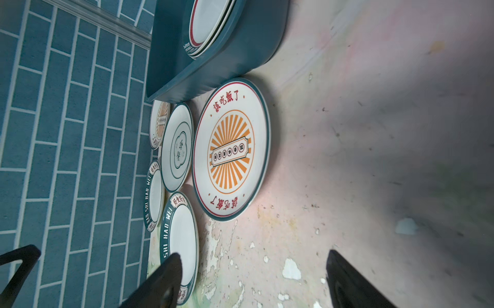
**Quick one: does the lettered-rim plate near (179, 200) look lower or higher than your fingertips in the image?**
higher

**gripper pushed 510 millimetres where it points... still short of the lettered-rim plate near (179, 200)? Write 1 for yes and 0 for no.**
0

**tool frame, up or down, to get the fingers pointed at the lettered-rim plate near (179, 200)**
down

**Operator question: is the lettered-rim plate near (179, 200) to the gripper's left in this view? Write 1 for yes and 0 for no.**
1

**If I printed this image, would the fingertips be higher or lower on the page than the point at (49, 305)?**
higher

